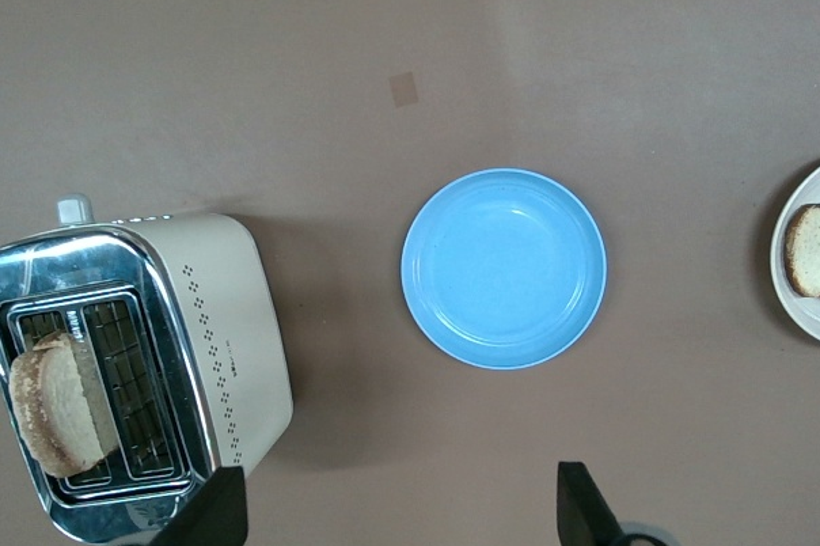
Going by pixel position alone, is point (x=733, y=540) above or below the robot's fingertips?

below

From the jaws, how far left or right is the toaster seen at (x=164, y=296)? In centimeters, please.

left 18.7cm

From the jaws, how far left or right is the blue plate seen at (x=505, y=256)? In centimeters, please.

right 7.6cm

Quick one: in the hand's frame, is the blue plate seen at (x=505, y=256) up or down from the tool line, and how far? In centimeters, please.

up 5.0cm

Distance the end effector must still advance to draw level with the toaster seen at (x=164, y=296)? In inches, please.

about 8.4in

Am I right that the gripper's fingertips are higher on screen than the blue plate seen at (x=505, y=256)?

no

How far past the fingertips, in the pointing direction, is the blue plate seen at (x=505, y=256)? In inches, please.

about 14.4in

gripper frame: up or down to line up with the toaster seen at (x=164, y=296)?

up

